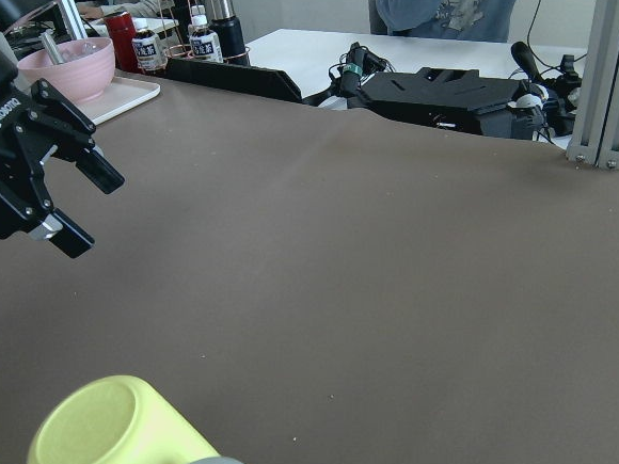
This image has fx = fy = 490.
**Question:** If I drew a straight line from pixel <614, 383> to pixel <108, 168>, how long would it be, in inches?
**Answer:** ~16.7 in

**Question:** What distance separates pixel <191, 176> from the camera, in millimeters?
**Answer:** Pixel <191, 176> sits about 717 mm away.

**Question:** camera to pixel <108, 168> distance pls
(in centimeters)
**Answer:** Depth: 40.5 cm.

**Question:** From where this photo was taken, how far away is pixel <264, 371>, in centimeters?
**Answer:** 41.9 cm.

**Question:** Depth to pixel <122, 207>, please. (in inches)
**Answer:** Approximately 26.6 in.

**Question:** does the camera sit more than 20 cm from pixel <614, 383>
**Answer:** Yes.

